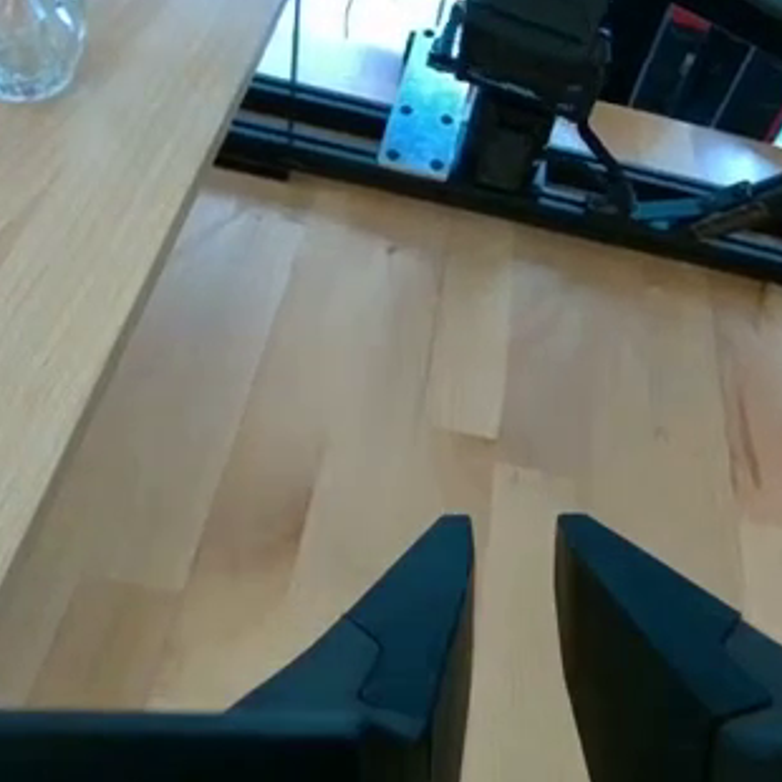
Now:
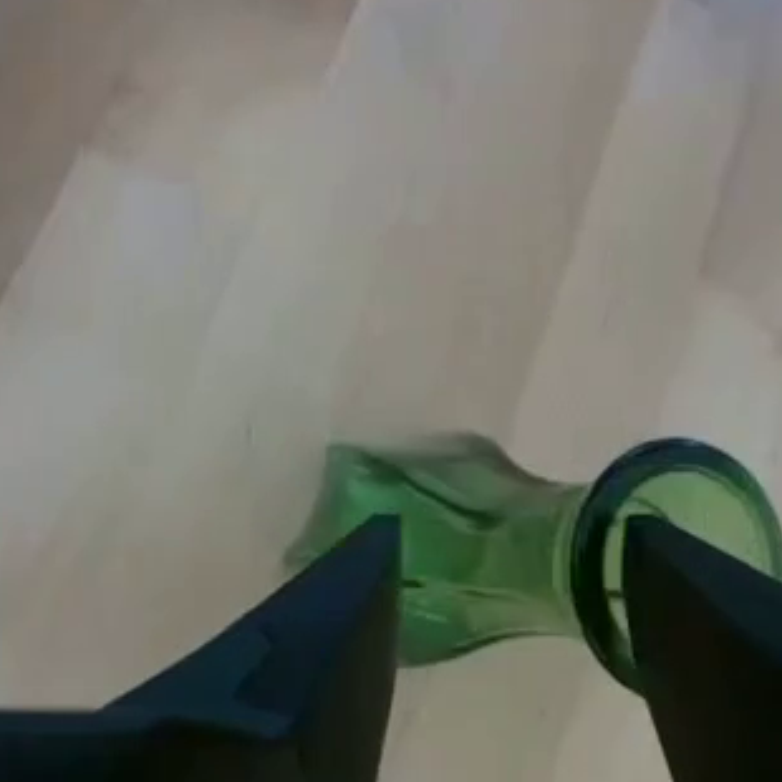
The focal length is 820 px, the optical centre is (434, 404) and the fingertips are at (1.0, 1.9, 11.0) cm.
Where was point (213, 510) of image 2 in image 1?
out of view
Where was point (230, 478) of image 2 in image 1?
out of view
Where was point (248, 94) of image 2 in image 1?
[242, 630]
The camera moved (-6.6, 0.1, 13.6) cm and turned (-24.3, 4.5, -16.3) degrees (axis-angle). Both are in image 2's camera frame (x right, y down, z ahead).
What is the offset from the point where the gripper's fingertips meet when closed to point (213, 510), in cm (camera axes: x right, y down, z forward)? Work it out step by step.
In image 1: out of view, so can't triangulate
Depth ≈ 21.1 cm
Right of the camera = (x - centre x) · depth / focal length = (213 - 434) · 21.1 / 820 = -5.7 cm
Down from the camera = (y - centre y) · depth / focal length = (510 - 404) · 21.1 / 820 = 2.7 cm
Offset = (right, down, depth) - fingertips = (-5.7, 2.7, 21.1) - (1.0, 1.9, 11.0) = (-6.7, 0.8, 10.1) cm
Between the fingers? no
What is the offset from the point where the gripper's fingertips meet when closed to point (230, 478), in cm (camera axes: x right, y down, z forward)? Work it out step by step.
In image 1: out of view, so can't triangulate
Depth ≈ 21.4 cm
Right of the camera = (x - centre x) · depth / focal length = (230 - 434) · 21.4 / 820 = -5.3 cm
Down from the camera = (y - centre y) · depth / focal length = (478 - 404) · 21.4 / 820 = 1.9 cm
Offset = (right, down, depth) - fingertips = (-5.3, 1.9, 21.4) - (1.0, 1.9, 11.0) = (-6.3, 0.0, 10.4) cm
Between the fingers? no
